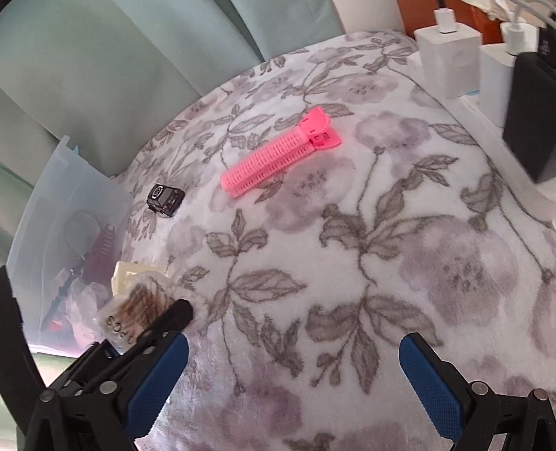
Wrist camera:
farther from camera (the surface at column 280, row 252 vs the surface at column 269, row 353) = The surface at column 280, row 252.
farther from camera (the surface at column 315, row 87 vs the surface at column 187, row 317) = The surface at column 315, row 87.
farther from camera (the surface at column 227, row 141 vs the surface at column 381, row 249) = The surface at column 227, row 141.
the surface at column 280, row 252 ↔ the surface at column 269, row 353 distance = 7.0 cm.
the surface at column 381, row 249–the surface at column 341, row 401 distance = 9.2 cm.
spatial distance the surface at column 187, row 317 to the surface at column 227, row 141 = 20.2 cm.
